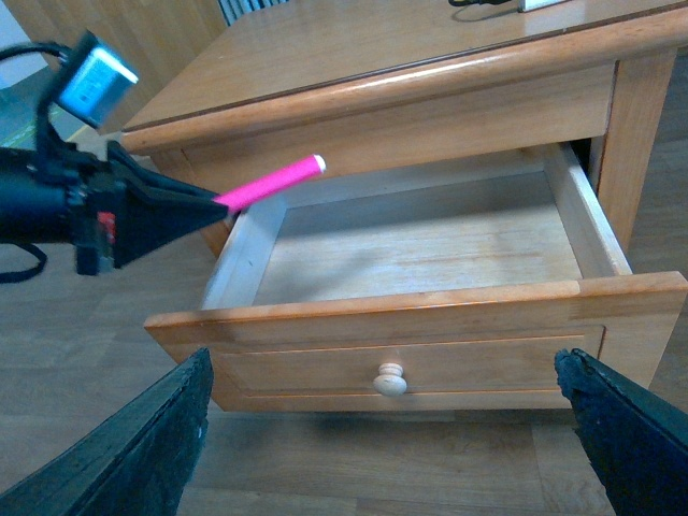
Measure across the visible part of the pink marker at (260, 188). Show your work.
Physical size ~ 7.8 cm
Edges: (224, 205), (323, 162)
Size in pixels = sqrt((323 - 224)**2 + (205 - 162)**2) = 108 px
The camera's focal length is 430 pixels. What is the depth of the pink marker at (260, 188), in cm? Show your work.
Depth = focal length * physical size / size in pixels = 430 * 7.8 / 108 = 31.1 cm
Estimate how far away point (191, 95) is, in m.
0.428
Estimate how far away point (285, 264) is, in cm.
51.6
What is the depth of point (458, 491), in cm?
56.3
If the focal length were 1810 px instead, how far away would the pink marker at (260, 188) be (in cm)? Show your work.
Depth = focal length * physical size / size in pixels = 1810 * 7.8 / 108 = 130.7 cm
